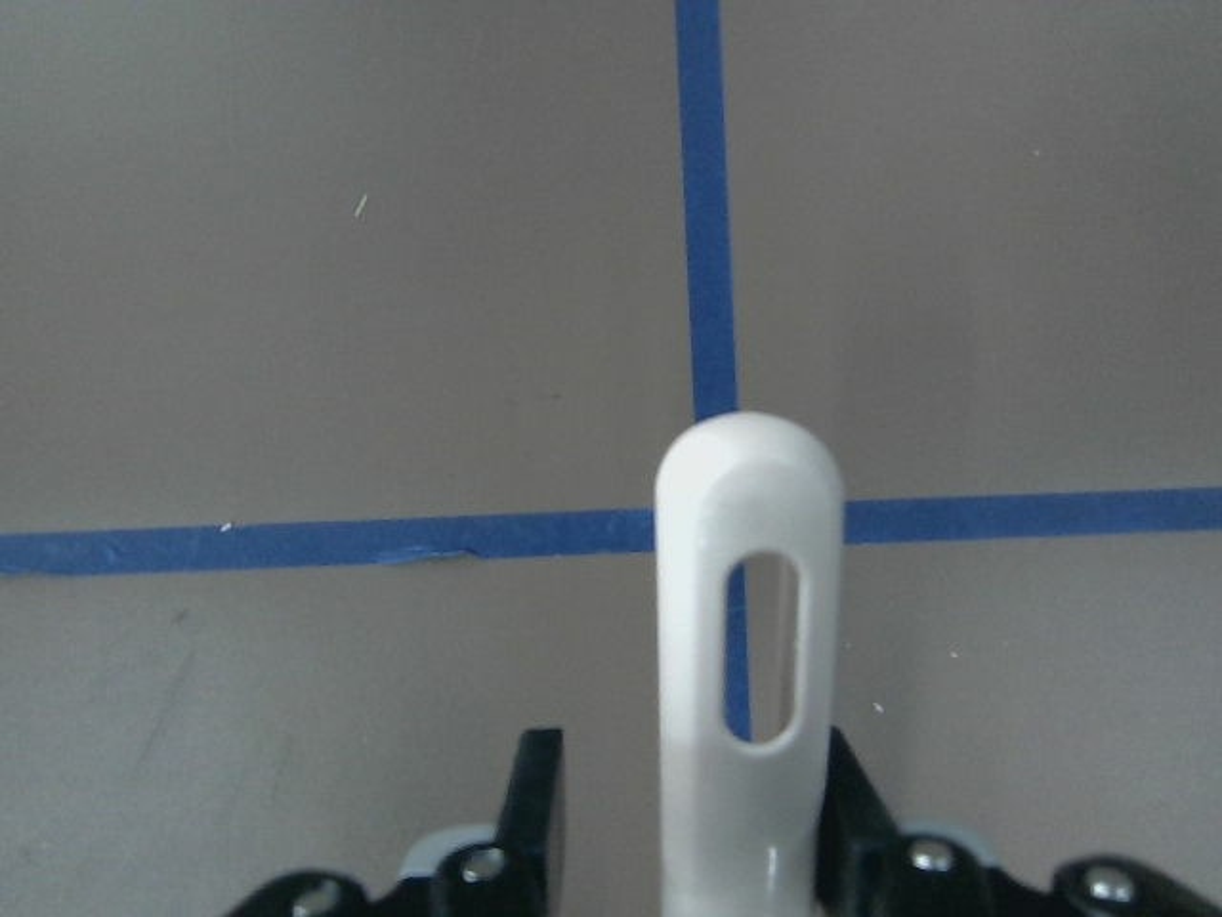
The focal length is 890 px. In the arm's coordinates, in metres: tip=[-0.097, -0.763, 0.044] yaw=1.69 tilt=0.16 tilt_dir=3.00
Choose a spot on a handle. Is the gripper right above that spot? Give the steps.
Handle: pixel (749, 486)
Going straight down, the gripper lands at: (681, 780)
Gap right in the picture ≈ 0.013 m
Gap up in the picture ≈ 0.054 m
Picture right, in the arm's axes = (cos(yaw), sin(yaw)) = (cos(1.69), sin(1.69)) = (-0.119, 0.993)
Picture up, in the arm's axes = (-sin(yaw), cos(yaw)) = (-0.993, -0.119)
Move = gap right · picture right + gap up · picture up = 0.013 · (-0.119, 0.993) + 0.054 · (-0.993, -0.119) = (-0.055, 0.006) m
New position = tip + move = (-0.097, -0.763) + (-0.055, 0.006) = (-0.152, -0.757) m
Distance to move = √((-0.055)² + 0.006²) = 0.055 m
Lined up (within 0.02 m)? 0.055 ≥ 0.02, so no
